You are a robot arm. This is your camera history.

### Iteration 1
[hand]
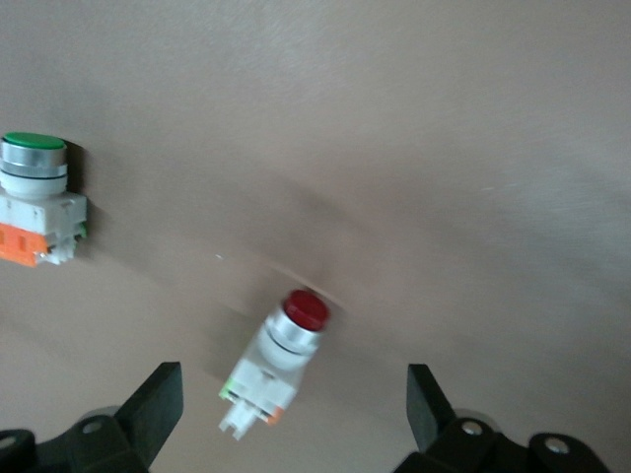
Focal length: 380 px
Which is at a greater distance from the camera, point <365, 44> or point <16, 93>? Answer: Point <16, 93>
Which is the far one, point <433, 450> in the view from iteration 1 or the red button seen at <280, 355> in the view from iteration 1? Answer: The red button seen at <280, 355> in the view from iteration 1
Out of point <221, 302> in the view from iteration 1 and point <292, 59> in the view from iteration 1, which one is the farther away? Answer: Point <221, 302> in the view from iteration 1

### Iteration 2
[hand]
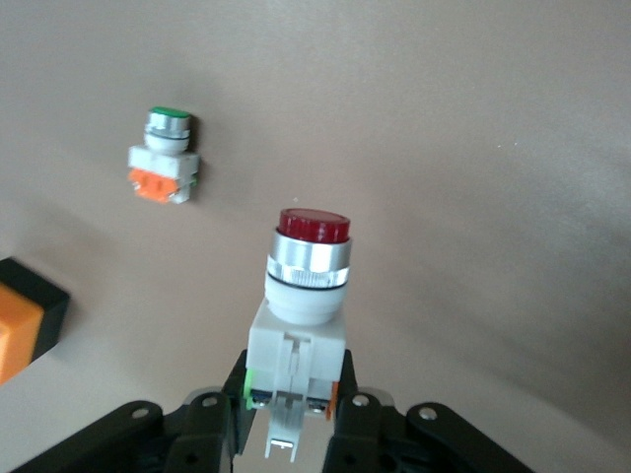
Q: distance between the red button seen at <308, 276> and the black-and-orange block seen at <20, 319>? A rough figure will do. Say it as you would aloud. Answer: Thirty-two centimetres

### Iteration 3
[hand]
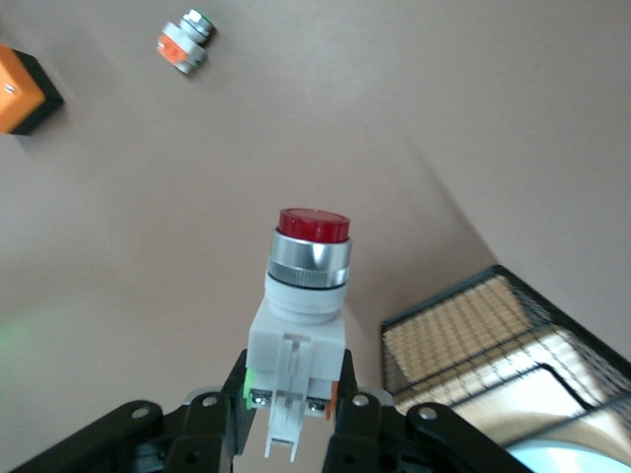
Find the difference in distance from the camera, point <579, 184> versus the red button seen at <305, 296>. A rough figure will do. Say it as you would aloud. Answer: Twenty-nine centimetres
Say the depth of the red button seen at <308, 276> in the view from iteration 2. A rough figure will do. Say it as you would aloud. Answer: Twelve centimetres
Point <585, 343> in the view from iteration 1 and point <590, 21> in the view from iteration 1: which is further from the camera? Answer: Point <585, 343> in the view from iteration 1

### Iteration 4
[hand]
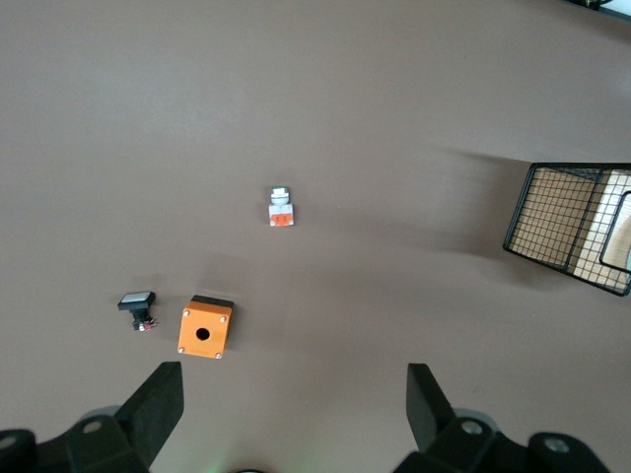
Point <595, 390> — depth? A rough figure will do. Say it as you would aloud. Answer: Seventy-six centimetres
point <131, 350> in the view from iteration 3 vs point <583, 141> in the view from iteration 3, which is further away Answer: Point <131, 350> in the view from iteration 3
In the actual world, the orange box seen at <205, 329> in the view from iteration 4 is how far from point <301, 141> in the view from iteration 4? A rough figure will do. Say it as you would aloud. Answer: Thirty-four centimetres
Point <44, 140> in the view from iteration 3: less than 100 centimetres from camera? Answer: Yes
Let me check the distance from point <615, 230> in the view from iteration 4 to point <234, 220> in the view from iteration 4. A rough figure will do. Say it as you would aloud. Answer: Fifty-six centimetres
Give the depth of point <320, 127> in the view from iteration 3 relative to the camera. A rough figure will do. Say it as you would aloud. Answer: Forty-four centimetres
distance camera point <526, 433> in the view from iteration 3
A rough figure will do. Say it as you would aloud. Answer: Twenty-two centimetres
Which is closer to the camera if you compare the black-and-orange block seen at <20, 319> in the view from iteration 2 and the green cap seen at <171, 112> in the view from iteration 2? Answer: The green cap
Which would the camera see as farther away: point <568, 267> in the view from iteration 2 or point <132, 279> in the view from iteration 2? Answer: Point <132, 279> in the view from iteration 2
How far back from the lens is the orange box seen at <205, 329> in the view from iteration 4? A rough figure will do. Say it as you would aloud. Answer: Sixty-one centimetres
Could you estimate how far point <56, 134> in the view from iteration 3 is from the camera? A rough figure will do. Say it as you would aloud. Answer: Forty-nine centimetres
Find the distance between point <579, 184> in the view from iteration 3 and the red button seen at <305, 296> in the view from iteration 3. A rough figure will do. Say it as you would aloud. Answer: Forty-one centimetres
